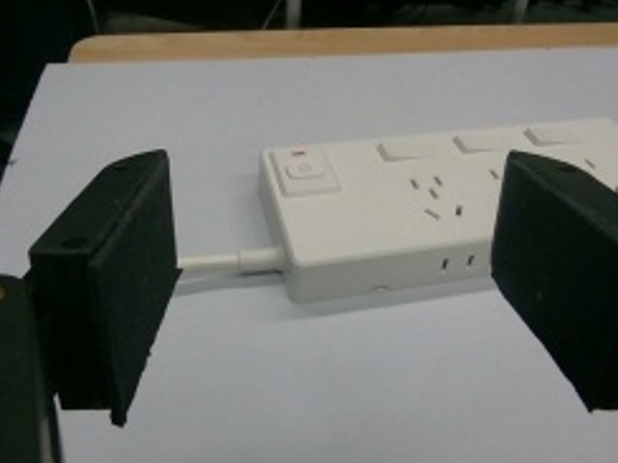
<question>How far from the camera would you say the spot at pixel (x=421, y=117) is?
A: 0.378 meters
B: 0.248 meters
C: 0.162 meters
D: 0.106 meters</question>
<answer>A: 0.378 meters</answer>
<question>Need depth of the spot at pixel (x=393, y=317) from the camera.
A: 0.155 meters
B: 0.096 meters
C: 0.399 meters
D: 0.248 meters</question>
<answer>D: 0.248 meters</answer>
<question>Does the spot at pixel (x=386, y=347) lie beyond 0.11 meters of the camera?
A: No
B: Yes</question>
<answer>B: Yes</answer>
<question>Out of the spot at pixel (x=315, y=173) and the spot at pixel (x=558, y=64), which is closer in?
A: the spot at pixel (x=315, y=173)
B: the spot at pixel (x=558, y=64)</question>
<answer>A: the spot at pixel (x=315, y=173)</answer>
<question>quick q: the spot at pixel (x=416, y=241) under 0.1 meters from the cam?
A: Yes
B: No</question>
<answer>B: No</answer>
